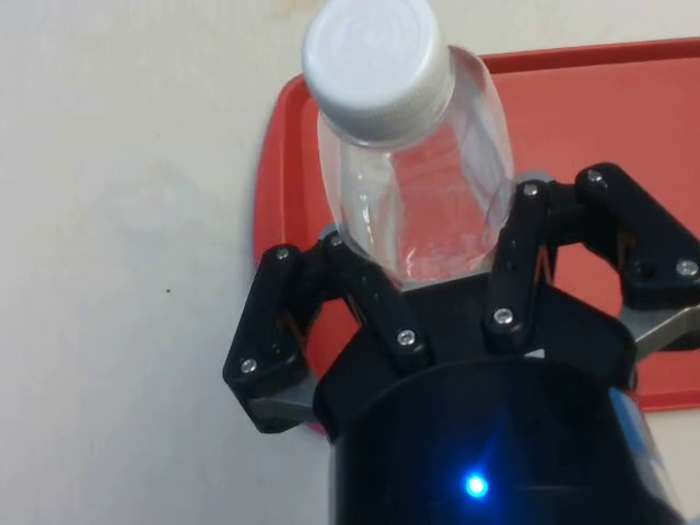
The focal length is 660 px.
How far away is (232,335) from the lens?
0.482 metres

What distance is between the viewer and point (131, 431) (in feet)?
1.567

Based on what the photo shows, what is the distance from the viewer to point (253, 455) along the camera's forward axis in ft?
1.555

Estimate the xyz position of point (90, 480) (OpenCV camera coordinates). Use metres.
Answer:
(-0.186, 0.146, 0.476)

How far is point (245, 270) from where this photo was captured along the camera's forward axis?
484 mm

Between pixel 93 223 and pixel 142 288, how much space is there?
60 mm

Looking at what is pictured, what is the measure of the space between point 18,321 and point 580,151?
42.5 centimetres

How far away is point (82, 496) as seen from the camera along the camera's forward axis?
0.475 m

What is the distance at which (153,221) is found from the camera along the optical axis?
0.489 m

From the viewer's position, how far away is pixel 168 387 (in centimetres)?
47.9

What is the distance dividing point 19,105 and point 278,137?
0.658 feet

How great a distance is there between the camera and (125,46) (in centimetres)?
50.1

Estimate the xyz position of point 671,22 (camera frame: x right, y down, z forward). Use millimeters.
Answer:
(233, -185, 491)

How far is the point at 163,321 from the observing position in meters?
0.483

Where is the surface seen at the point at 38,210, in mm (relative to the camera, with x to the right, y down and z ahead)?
(-230, -47, 492)

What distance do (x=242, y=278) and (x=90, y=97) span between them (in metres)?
0.177

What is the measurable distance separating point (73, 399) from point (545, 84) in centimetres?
41.0

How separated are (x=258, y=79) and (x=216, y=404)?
0.240m
